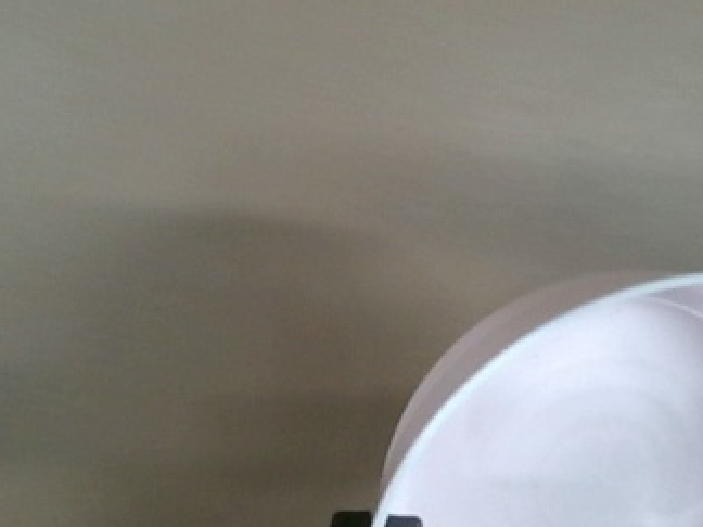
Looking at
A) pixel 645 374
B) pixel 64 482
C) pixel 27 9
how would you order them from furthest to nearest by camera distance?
pixel 64 482 > pixel 27 9 > pixel 645 374

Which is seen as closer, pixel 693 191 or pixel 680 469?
pixel 680 469

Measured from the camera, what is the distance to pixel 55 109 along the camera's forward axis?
0.255 m

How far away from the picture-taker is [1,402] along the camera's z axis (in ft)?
0.866

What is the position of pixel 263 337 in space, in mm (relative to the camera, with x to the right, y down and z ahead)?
(-28, 24, 273)

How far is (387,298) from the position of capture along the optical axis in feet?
0.911

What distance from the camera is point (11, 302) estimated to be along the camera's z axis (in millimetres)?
260

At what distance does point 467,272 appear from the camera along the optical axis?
281 mm

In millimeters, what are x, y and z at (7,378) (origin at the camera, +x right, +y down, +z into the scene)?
(-103, 35, 263)

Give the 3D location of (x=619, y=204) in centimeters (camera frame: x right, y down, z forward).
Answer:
(9.3, -2.0, 28.6)

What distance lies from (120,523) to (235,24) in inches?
6.33

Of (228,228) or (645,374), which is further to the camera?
(228,228)

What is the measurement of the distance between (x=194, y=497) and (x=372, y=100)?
0.460ft

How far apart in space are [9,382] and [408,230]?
131 mm

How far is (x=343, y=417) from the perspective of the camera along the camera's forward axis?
0.918 feet

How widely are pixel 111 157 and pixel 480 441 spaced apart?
5.76 inches

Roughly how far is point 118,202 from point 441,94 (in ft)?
0.348

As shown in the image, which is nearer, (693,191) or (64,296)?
(64,296)

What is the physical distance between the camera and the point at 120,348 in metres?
0.267

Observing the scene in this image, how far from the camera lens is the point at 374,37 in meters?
0.266

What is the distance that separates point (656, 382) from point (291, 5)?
0.520ft

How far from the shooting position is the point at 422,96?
0.887ft

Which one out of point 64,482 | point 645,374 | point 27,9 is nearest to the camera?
point 645,374
